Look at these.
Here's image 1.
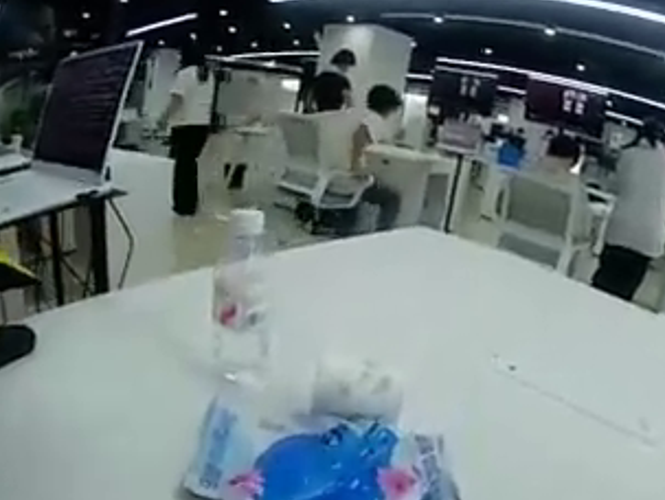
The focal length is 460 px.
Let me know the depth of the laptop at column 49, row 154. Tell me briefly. Looks like 0.81 meters.
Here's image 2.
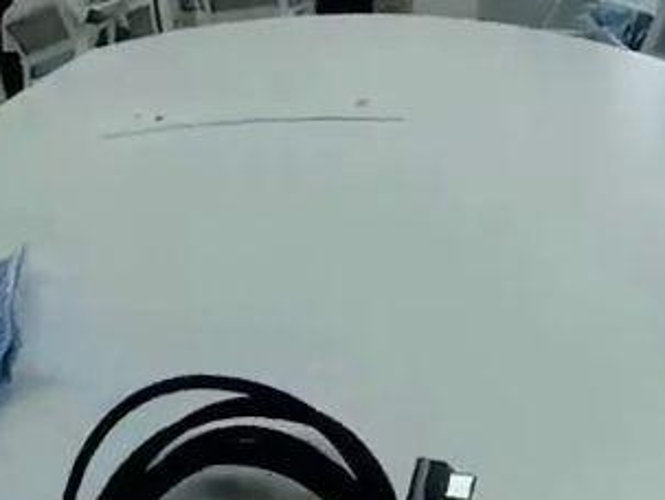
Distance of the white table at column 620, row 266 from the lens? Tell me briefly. 0.22 meters or so.
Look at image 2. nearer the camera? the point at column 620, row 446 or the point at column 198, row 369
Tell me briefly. The point at column 620, row 446.
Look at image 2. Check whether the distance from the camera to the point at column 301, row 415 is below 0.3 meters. yes
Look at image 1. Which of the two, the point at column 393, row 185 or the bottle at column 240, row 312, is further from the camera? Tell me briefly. The point at column 393, row 185 sits farther back.
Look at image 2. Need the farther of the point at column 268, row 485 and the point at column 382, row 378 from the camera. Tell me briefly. The point at column 382, row 378 is further away.
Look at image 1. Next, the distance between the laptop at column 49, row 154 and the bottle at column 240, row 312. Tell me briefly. 0.66 meters
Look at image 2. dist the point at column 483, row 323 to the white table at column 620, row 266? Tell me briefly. ~0.10 meters
